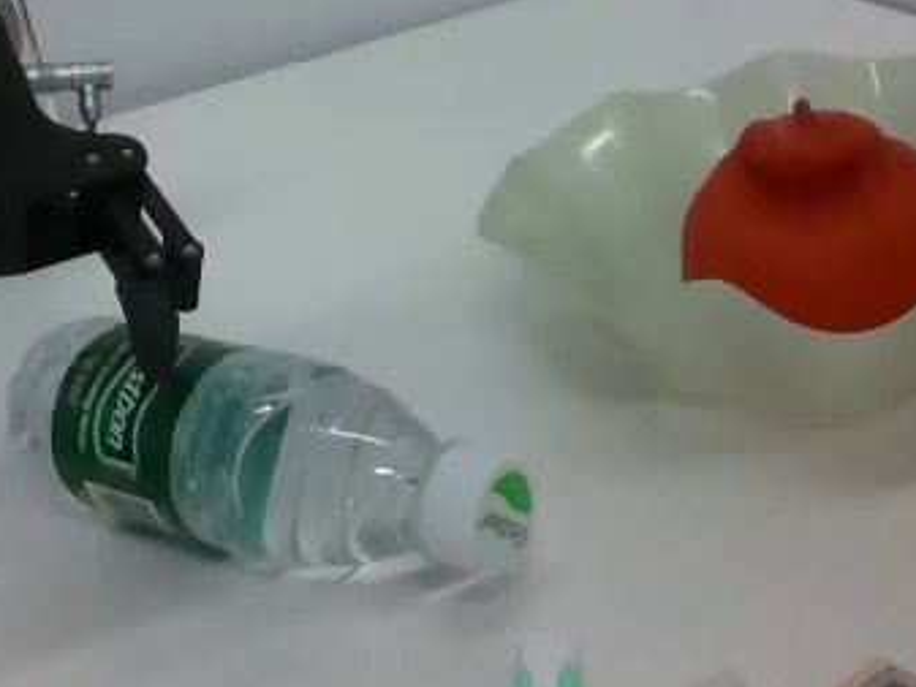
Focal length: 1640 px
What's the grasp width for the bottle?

61mm.

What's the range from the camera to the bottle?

461mm.

